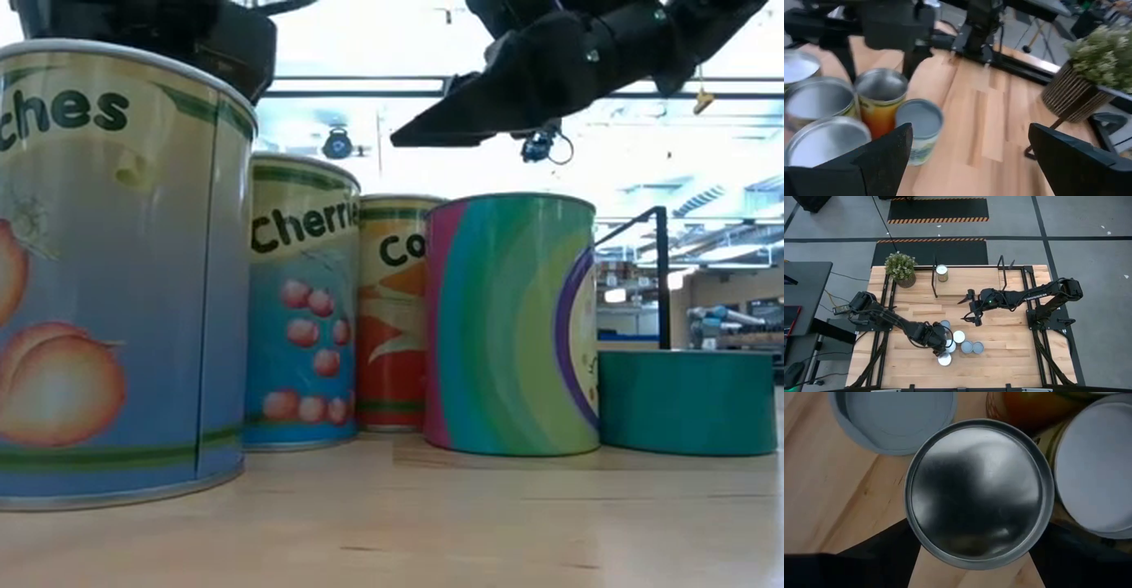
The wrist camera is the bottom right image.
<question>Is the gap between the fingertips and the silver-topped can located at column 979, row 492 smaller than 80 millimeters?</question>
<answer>yes</answer>
